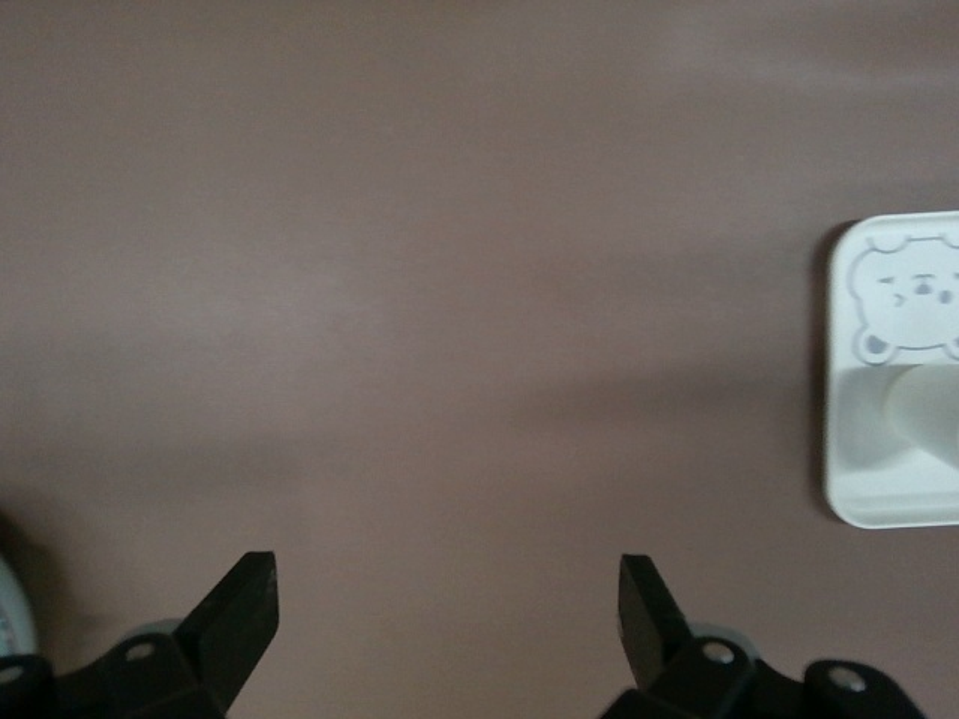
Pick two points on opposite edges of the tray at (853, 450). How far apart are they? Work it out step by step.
Actual span ≈ 22.3 cm
Edges: (890, 214), (890, 528)
Span in pixels = 528 - 214 = 314 px
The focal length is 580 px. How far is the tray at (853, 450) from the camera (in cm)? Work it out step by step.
Distance = focal length · actual span / span in pixels = 580 · 22.3 / 314 = 41.2 cm
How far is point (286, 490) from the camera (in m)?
0.43
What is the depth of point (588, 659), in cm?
44.4
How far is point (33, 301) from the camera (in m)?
0.42
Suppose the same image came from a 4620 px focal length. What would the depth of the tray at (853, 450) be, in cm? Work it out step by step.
Distance = focal length · actual span / span in pixels = 4620 · 22.3 / 314 = 328.1 cm
